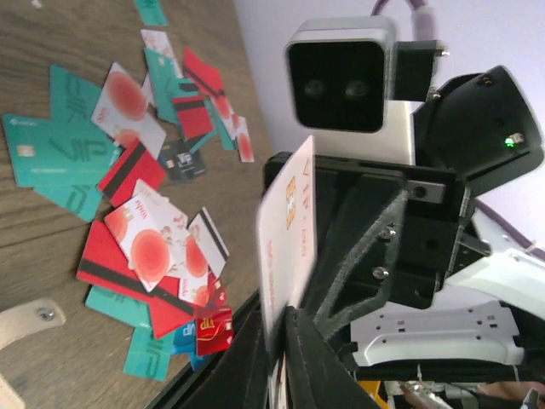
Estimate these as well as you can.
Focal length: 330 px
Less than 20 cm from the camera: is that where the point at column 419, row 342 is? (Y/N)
N
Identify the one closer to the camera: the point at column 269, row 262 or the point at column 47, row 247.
The point at column 269, row 262.
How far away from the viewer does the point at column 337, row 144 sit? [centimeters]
It's 16.6 cm away.
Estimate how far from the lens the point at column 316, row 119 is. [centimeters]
Roughly 15.2 cm.
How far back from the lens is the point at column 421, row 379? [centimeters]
That's 42.9 cm.
